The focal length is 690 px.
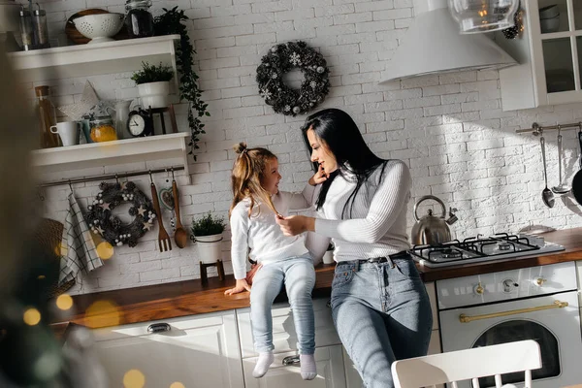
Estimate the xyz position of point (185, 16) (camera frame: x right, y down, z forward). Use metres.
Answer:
(-0.55, -0.93, 3.61)

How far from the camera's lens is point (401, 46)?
3.62m

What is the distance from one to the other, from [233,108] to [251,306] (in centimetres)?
118

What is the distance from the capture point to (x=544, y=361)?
10.8 feet

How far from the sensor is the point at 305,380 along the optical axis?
3.23 meters

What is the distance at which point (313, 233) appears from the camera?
3.49 m

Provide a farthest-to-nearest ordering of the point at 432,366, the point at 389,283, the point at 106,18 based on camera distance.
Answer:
the point at 106,18, the point at 389,283, the point at 432,366

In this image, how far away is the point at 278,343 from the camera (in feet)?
10.5

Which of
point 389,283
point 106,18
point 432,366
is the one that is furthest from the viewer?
point 106,18

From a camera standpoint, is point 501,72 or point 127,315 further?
point 501,72

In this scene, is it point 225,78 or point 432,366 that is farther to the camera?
point 225,78

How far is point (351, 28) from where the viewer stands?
3777 millimetres

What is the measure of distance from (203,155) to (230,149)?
0.15 meters

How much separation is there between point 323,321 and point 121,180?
1.34 metres

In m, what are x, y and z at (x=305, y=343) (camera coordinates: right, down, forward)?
(0.06, 0.65, 3.01)

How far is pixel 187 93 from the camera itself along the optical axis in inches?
144

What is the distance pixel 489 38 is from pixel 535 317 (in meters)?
1.43

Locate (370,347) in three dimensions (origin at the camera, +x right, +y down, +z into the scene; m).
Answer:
(0.30, 0.59, 2.65)

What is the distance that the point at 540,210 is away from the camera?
3934mm

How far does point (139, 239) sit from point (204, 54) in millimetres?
1052

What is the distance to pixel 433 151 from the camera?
152 inches

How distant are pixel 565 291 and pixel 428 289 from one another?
672 millimetres

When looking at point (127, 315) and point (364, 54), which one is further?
point (364, 54)
